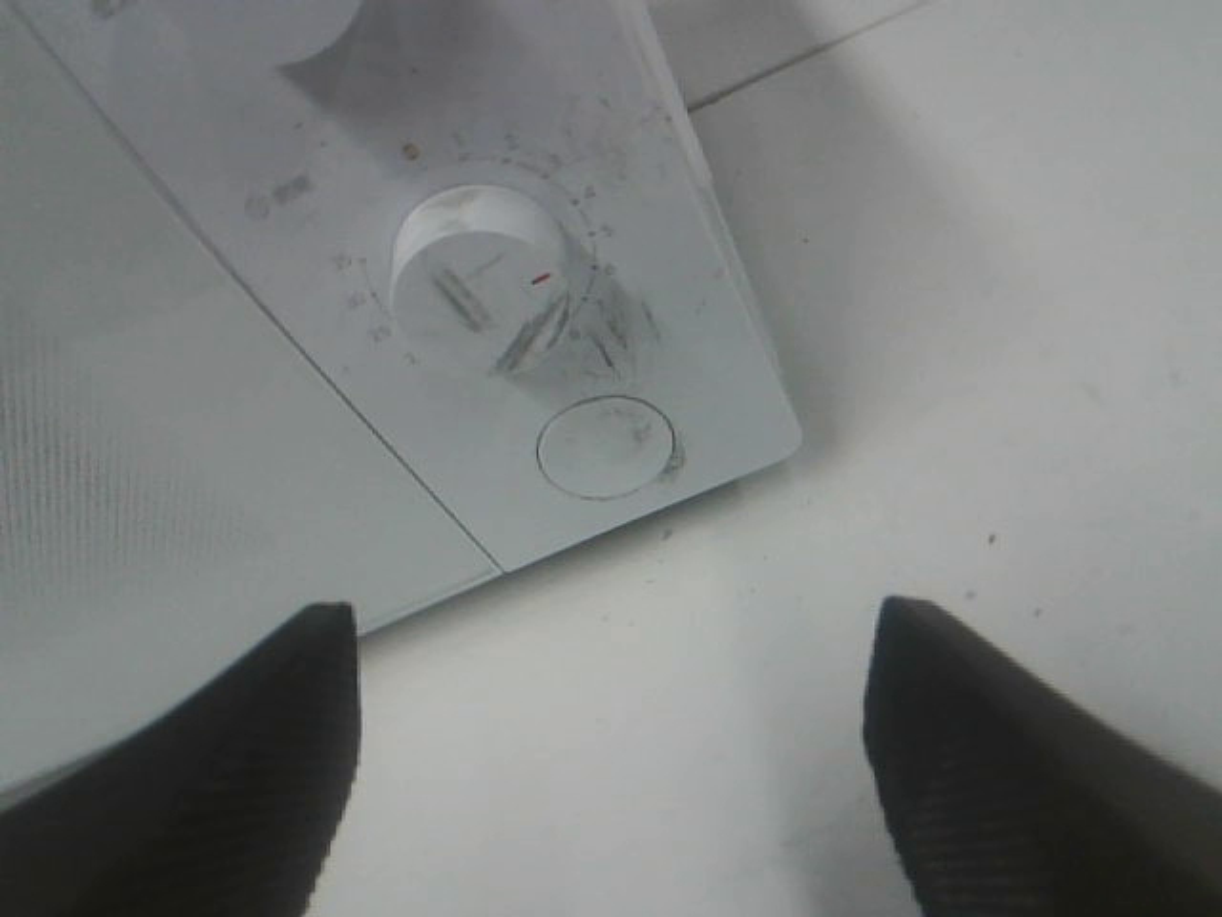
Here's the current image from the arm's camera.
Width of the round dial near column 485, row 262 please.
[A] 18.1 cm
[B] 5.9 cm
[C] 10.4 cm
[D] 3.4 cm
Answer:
D
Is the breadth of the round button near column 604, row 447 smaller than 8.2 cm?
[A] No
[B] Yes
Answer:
B
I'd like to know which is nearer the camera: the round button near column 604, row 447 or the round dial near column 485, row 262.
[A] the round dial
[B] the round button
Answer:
A
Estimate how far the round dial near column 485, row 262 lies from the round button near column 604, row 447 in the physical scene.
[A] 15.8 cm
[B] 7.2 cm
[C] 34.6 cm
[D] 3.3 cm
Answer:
B
